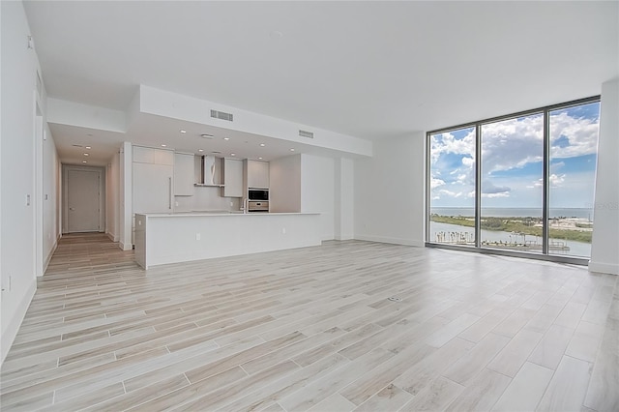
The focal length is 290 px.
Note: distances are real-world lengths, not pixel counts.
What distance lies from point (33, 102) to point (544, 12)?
18.5 ft

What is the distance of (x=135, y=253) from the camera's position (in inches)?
214

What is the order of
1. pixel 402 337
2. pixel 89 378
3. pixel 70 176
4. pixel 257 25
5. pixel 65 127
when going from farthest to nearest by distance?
pixel 70 176, pixel 65 127, pixel 257 25, pixel 402 337, pixel 89 378

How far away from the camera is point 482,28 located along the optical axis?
3.12 meters

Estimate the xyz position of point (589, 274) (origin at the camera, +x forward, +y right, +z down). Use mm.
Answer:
(4578, 4424, 1077)

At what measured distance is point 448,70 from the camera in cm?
407

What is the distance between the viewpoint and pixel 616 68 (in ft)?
13.6

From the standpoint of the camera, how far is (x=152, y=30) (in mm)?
3162

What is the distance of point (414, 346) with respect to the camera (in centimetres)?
222

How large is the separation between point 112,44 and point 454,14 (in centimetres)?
382

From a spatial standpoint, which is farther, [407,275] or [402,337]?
[407,275]

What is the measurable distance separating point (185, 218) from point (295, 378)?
14.2ft

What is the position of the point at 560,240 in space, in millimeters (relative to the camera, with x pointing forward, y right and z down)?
(5551, 4808, 658)

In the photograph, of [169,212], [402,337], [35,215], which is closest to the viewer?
[402,337]

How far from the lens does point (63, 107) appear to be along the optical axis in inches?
211

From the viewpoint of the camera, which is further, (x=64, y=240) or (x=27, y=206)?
(x=64, y=240)

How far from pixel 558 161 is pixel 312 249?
5.31 metres

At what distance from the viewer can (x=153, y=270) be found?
4719mm

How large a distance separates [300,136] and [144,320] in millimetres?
5131

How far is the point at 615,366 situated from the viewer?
200cm

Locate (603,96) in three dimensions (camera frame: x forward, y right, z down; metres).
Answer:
(4.66, 4.72, -1.76)

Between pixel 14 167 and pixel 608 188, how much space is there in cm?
762

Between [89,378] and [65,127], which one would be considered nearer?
[89,378]
